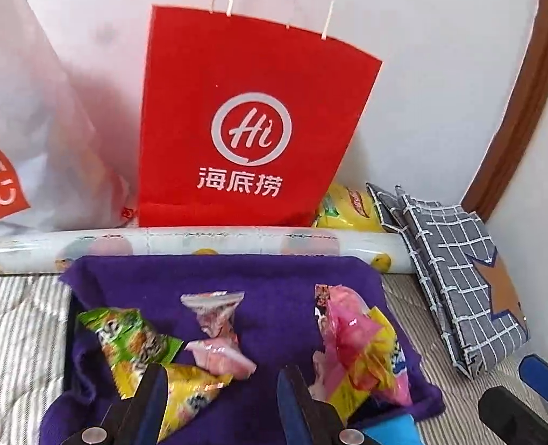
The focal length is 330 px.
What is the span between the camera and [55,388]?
206 mm

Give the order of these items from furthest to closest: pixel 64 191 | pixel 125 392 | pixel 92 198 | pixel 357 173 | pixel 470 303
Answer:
pixel 357 173
pixel 470 303
pixel 92 198
pixel 64 191
pixel 125 392

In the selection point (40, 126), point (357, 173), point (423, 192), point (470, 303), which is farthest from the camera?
point (423, 192)

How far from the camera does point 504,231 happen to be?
62.3cm

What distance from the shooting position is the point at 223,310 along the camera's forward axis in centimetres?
22.4

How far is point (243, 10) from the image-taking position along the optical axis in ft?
1.199

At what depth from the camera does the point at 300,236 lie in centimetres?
39.5

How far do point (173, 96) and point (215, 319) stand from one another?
21.2 centimetres

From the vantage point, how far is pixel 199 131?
32.8 centimetres

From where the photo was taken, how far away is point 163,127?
313 mm

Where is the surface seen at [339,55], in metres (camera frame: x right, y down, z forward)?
(0.071, -0.172, 0.304)

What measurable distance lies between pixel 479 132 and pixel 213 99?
0.581 metres

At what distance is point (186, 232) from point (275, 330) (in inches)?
5.42

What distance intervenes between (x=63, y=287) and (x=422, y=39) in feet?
2.039

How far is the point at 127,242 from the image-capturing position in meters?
0.310

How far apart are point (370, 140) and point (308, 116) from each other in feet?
0.782

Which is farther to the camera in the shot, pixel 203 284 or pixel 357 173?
pixel 357 173

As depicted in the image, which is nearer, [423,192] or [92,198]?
[92,198]

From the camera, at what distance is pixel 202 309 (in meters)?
0.206

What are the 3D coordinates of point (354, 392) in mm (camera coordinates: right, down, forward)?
(72, 137, 245)

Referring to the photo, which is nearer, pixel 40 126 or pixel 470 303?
pixel 40 126

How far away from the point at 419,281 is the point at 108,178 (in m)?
0.474

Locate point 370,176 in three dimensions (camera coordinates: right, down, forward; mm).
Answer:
(177, -89, 590)
